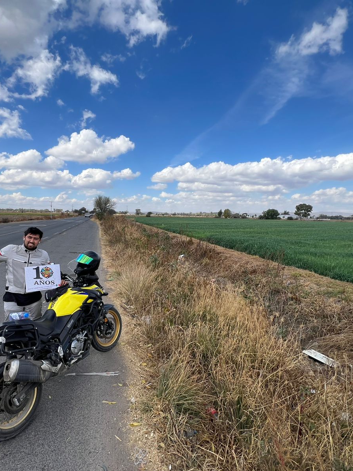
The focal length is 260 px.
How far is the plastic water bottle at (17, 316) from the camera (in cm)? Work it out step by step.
Opposite edges: (8, 317), (29, 314)
True size ≈ 18.4 cm
Apparent size = √((29 − 8)² + (317 − 314)²) = 21 px
Distance = focal length × true size / apparent size = 260 × 18.4 / 21 = 227.8 cm
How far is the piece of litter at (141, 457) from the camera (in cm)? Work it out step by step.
Opposite edges: (140, 448), (140, 467)
True size ≈ 13.9 cm
Apparent size = 467 − 448 = 19 px
Distance = focal length × true size / apparent size = 260 × 13.9 / 19 = 190.2 cm
